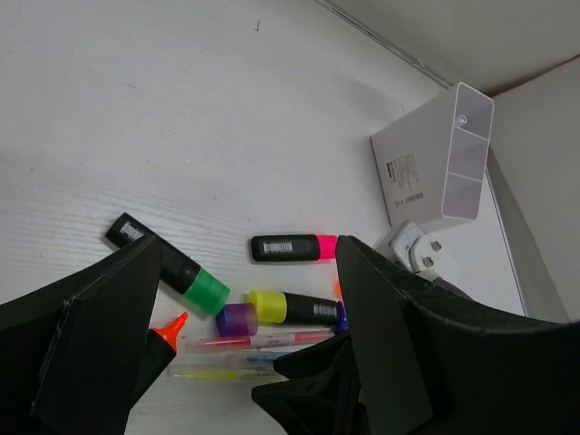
The gap between the jaw tips and the orange cap @ column 170, row 332 is about 161 mm.
The distance from the fingertips to the white box @ column 432, row 152 is 383 mm.
The gripper's remaining advance to be level with the pink highlighter @ column 267, row 247 is 111 mm.
